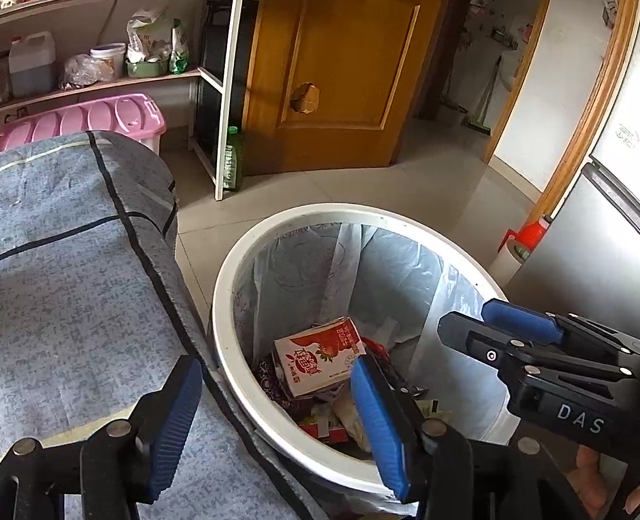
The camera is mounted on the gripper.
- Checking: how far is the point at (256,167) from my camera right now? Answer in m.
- ~1.254 m
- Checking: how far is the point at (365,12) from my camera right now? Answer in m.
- ~0.988 m
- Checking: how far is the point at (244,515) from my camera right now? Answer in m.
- ~0.116 m
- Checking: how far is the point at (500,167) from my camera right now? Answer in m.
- ~2.178 m
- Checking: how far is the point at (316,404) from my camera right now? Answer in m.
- ~0.287 m
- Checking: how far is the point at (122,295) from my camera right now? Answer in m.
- ~0.177 m
